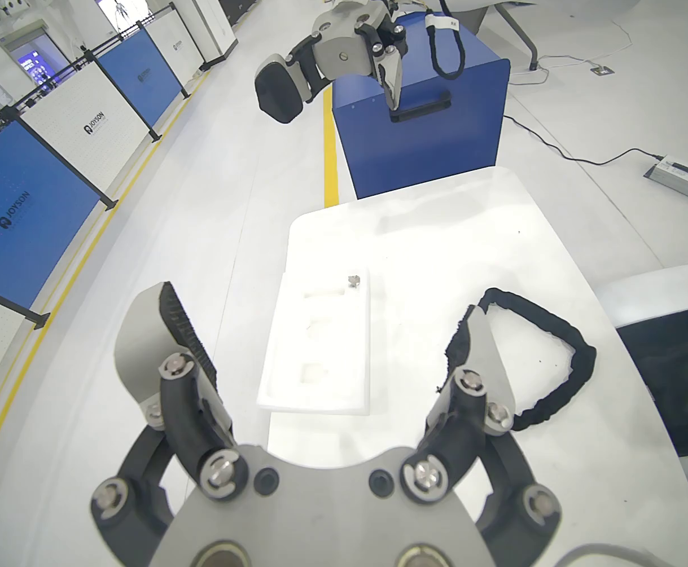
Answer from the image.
(1) Pixel (319, 339) closer than 20 centimeters to the lens?
Solution: No
(2) At what distance from the camera does pixel (84, 460) appear?
Solution: 118 centimeters
(3) Tell me the distance from the camera to pixel (301, 89).
Solution: 29 centimeters
(4) What's the depth of pixel (312, 82) in this frame?
Solution: 28 centimeters
(5) Could you estimate how far pixel (207, 154) is from the camera?
Solution: 273 centimeters
(6) Camera distance of pixel (249, 122)?
Solution: 287 centimeters
(7) Please determine how far apart pixel (249, 122) and pixel (128, 88) are.
Solution: 190 centimeters
